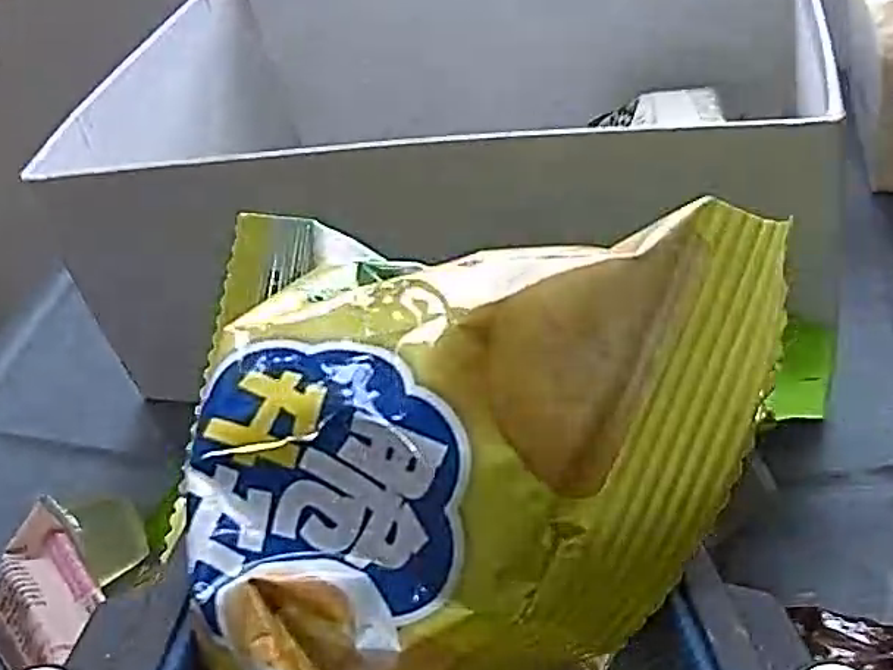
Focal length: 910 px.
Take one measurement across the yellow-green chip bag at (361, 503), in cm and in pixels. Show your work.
True size ≈ 5.7 cm
Endpoints: (184, 473), (686, 559)
Size in pixels = √((686 − 184)² + (559 − 473)²) = 509 px
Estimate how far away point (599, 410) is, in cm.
9.3
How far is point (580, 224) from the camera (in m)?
0.265
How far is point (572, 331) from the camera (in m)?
0.095
